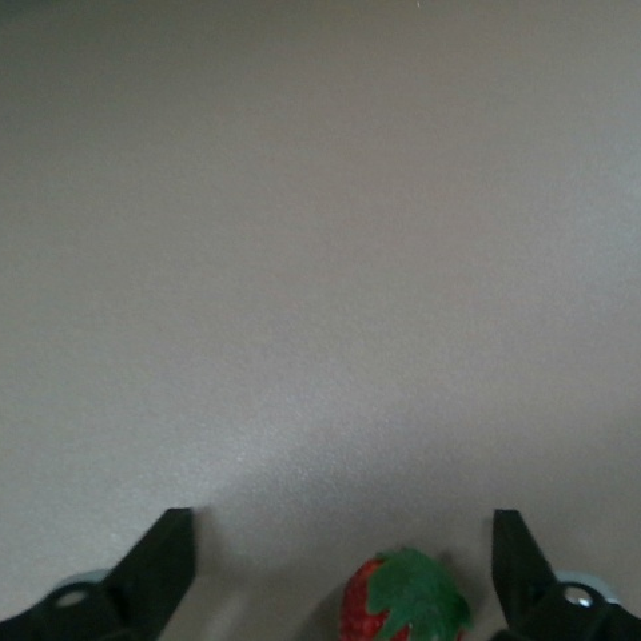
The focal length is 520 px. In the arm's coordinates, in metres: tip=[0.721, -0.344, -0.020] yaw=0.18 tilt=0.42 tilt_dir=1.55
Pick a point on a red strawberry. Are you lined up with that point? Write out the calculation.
Red strawberry: pixel (402, 602)
Spot straight below the gripper: (344, 522)
Offset right in the image ≈ 0.015 m
Offset up in the image ≈ -0.019 m
Image right, in the arm's axes = (cos(yaw), sin(yaw)) = (cos(0.18), sin(0.18)) = (0.984, 0.179)
Image up, in the arm's axes = (-sin(yaw), cos(yaw)) = (-0.179, 0.984)
Move = offset right × image right + offset up × image up = 0.015 × (0.984, 0.179) + (-0.019) × (-0.179, 0.984) = (0.018, -0.016) m
Target = tip + move = (0.721, -0.344) + (0.018, -0.016) = (0.739, -0.360) m
Length of the move = √(0.018² + (-0.016)²) = 0.024 m
Lined up (within 0.02 m)? 0.024 ≥ 0.02, so no
